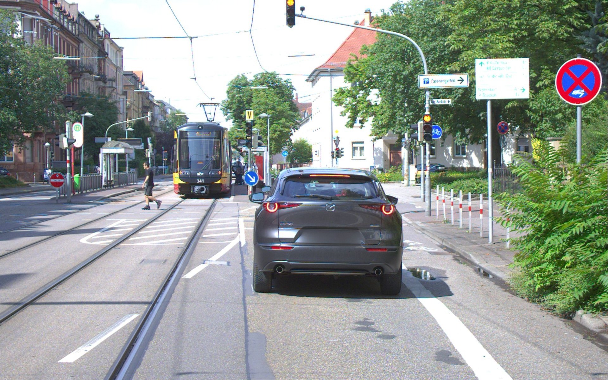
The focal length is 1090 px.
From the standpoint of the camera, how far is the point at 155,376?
25.7ft

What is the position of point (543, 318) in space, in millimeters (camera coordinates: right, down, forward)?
(2574, 1404, 11581)

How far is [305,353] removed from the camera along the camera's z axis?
29.8 ft

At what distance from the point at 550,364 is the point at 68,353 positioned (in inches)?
153

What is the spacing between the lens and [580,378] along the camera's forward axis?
8328 millimetres

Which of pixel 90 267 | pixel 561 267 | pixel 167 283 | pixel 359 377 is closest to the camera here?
pixel 359 377

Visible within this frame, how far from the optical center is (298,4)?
106 feet

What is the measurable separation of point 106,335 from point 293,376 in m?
2.48

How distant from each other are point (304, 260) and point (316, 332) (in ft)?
7.69

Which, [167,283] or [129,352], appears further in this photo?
[167,283]

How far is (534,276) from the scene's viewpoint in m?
14.1

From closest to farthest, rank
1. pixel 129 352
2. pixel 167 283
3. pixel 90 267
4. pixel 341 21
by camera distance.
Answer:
1. pixel 129 352
2. pixel 167 283
3. pixel 90 267
4. pixel 341 21

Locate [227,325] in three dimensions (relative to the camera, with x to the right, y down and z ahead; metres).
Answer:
(-0.71, 1.32, 10.35)

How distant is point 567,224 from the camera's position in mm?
12712

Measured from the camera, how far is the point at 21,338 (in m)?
9.56

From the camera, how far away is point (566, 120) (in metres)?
27.8

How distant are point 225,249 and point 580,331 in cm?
963

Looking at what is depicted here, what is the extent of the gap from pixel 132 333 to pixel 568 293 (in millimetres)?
5111

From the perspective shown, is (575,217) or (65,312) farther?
(575,217)

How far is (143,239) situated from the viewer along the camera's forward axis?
72.7ft

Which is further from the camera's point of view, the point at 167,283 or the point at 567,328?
the point at 167,283

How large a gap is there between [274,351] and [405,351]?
1.11m

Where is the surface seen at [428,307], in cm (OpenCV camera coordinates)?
(142, 135, 1219)
